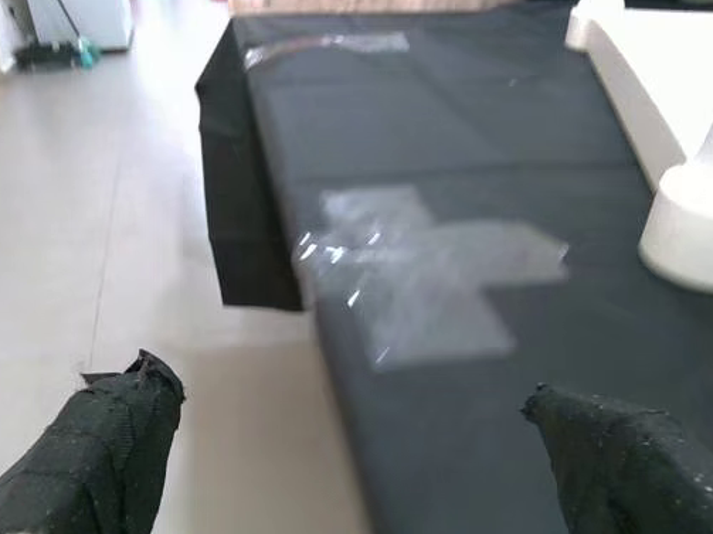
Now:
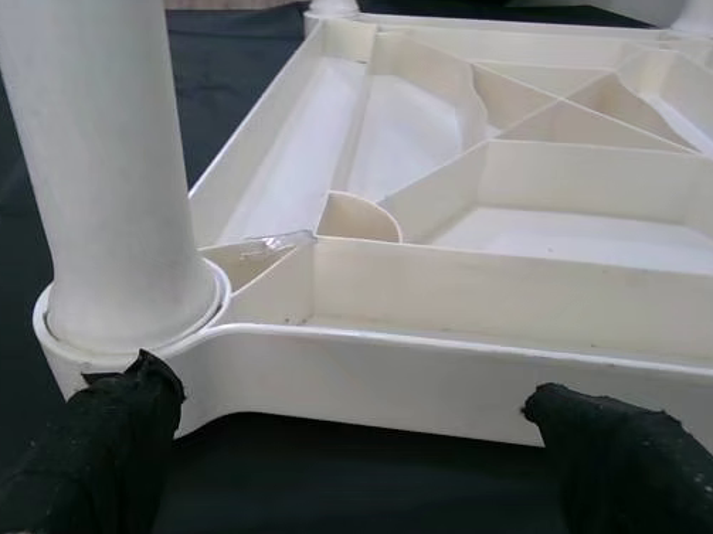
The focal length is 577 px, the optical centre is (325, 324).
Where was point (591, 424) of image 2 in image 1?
on the gripper
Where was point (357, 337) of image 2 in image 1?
out of view
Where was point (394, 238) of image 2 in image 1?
out of view
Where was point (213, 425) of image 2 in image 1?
out of view
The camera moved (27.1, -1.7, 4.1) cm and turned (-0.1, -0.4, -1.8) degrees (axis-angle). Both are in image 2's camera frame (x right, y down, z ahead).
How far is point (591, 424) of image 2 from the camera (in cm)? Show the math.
Match in image 1: it moves with the camera, so can't triangulate
Depth: about 8.5 cm
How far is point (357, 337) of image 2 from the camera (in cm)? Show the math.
Match in image 1: out of view, so can't triangulate
Depth: about 15.1 cm
